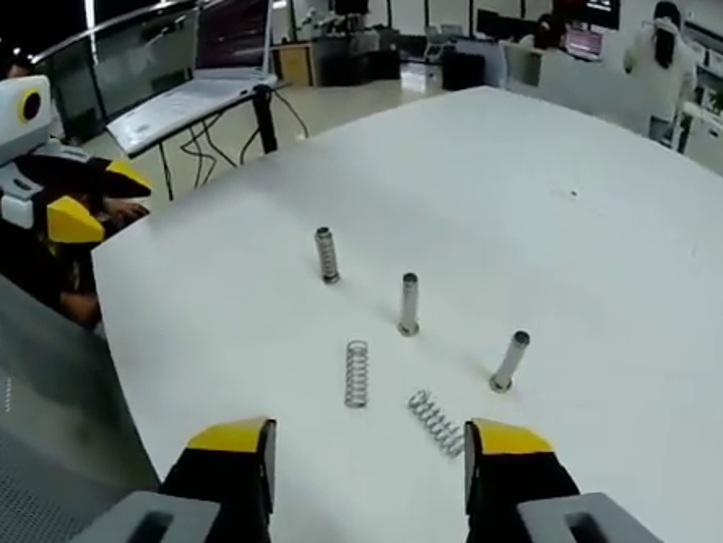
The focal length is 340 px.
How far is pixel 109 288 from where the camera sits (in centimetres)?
35.5

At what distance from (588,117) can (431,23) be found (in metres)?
5.181

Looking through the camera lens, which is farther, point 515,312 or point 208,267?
point 208,267

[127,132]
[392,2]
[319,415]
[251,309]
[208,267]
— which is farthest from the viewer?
[392,2]

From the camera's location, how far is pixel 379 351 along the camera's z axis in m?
0.266

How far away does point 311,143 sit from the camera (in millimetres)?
631

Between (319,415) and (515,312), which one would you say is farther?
(515,312)

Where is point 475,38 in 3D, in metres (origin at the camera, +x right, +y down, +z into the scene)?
(1.675, -3.457, 4.045)

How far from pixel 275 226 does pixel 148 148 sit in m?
0.221

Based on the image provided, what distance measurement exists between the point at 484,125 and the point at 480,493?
2.426ft

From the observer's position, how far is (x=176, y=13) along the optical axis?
12.716 ft

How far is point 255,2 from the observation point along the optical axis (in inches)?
16.08

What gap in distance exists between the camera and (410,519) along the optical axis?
0.549ft

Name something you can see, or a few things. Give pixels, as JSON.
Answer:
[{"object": "grey mesh chair", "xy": [8, 447]}]

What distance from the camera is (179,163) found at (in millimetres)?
2804

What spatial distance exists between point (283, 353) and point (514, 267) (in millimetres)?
237

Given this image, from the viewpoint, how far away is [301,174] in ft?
1.717

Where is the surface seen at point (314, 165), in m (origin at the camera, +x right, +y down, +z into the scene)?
(-0.078, -0.176, 0.548)
